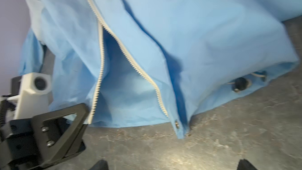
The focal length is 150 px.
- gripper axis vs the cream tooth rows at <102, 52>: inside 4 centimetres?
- no
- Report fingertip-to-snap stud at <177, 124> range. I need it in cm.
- ~9.3 centimetres
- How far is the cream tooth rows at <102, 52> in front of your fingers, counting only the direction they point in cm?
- ~16.5 centimetres
